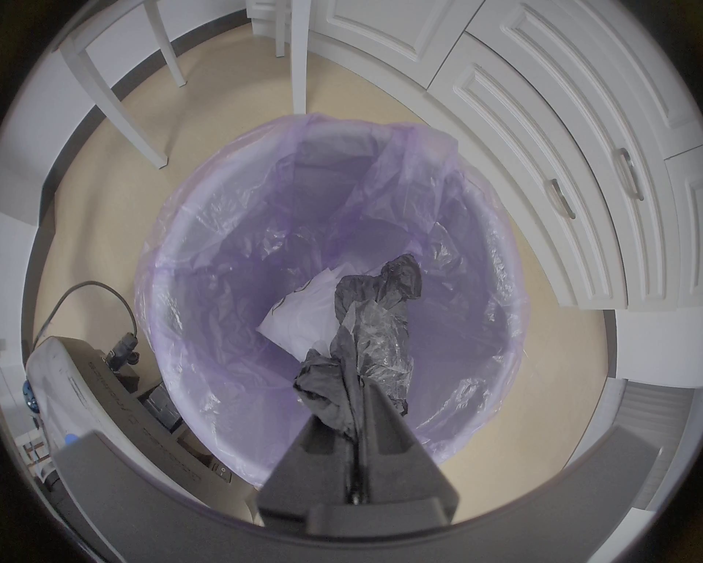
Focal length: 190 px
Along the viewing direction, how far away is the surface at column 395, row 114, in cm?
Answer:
38.9
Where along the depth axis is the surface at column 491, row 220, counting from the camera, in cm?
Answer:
10.5
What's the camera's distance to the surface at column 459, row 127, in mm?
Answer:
349
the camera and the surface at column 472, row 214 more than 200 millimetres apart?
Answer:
Nope
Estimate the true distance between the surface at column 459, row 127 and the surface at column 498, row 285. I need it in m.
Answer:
0.483
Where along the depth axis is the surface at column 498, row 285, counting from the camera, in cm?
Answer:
11.0
